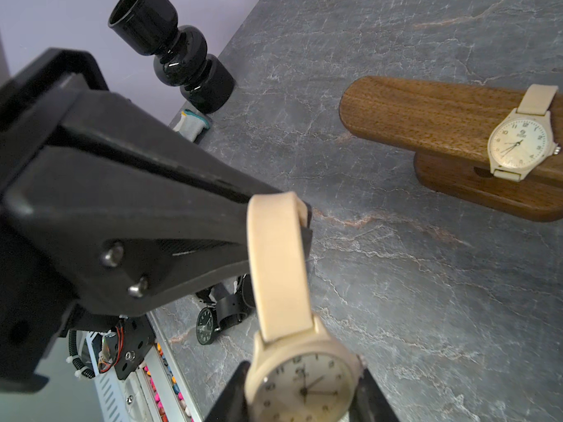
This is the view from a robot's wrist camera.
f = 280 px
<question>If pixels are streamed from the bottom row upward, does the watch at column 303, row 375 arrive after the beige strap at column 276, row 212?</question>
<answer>No</answer>
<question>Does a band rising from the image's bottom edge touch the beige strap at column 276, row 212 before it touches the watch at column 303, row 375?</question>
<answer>No</answer>
